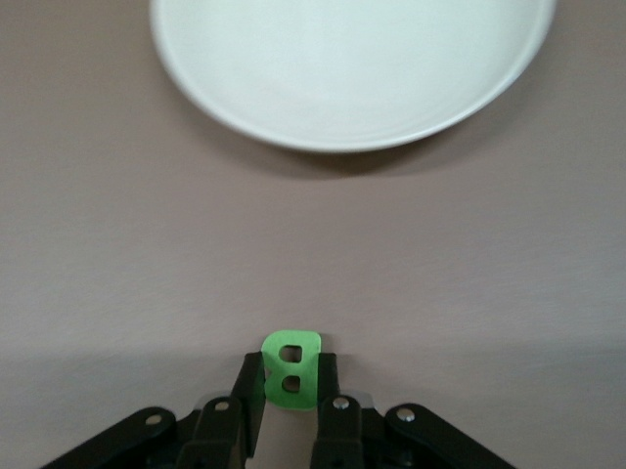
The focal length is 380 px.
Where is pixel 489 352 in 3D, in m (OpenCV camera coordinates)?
(0.075, 0.050, 0.162)

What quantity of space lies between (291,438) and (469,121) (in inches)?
6.82

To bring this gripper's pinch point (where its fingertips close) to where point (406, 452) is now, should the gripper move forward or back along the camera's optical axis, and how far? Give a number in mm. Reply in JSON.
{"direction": "back", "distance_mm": 62}

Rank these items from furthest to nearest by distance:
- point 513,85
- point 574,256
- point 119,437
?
1. point 513,85
2. point 574,256
3. point 119,437

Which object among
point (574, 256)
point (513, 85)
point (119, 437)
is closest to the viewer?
point (119, 437)

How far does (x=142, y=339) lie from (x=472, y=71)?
0.683 feet

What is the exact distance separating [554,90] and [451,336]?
13.9cm

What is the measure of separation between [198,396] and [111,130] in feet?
0.495

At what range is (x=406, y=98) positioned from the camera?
0.637ft

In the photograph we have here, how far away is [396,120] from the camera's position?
188 millimetres

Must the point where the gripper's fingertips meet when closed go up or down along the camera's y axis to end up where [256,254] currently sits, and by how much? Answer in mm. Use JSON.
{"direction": "up", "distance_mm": 51}

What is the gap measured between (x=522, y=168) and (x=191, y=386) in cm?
18.7

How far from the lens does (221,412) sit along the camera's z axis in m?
0.113

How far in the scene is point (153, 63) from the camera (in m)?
0.221

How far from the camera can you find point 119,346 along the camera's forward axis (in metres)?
0.177

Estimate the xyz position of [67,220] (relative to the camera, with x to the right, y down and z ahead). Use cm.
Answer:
(-13.0, -0.8, 19.7)

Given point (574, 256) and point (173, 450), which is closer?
point (173, 450)

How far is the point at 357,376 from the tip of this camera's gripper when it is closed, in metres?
0.029

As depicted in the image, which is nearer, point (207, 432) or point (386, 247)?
point (207, 432)

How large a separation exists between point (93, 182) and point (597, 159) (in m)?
0.257

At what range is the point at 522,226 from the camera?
17.6cm

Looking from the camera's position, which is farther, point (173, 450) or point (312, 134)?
point (312, 134)

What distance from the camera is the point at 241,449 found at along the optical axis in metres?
0.112

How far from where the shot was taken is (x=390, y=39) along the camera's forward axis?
20.6cm

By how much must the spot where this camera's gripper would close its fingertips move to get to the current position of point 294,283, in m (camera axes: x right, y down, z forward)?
(0.001, -0.037, 0.014)

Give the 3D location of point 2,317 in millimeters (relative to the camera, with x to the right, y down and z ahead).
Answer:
(-155, 40, 186)

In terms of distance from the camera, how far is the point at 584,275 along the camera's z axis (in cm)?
16.8
